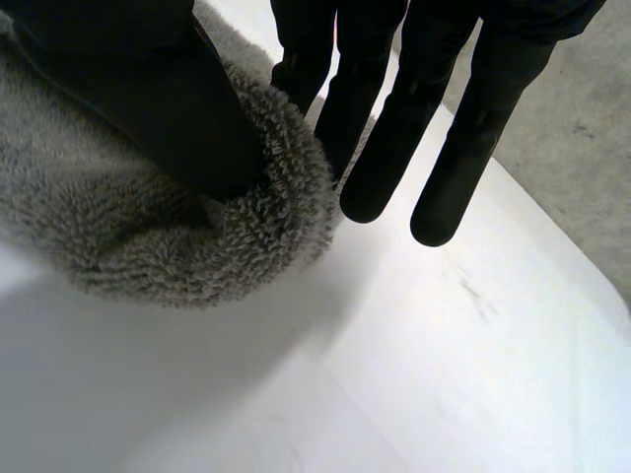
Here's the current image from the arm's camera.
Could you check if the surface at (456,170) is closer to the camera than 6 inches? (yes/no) yes
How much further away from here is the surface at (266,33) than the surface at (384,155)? The additional distance from the camera to the surface at (266,33), beyond the surface at (384,155), is 8.5 inches.
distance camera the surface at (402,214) The estimated depth of the surface at (402,214) from the camera is 11.8 inches.
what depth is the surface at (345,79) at The range from the camera to the surface at (345,79) is 5.2 inches.
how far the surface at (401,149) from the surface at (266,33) The distance separating the surface at (401,149) and the surface at (266,33) is roughly 10.8 inches.
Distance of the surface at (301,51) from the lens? The camera sees the surface at (301,51) at a depth of 5.2 inches.
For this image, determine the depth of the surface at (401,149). The surface at (401,149) sits 5.4 inches from the camera.
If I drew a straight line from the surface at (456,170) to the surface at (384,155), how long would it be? Going straight from the surface at (456,170) to the surface at (384,155) covers 1.1 inches.
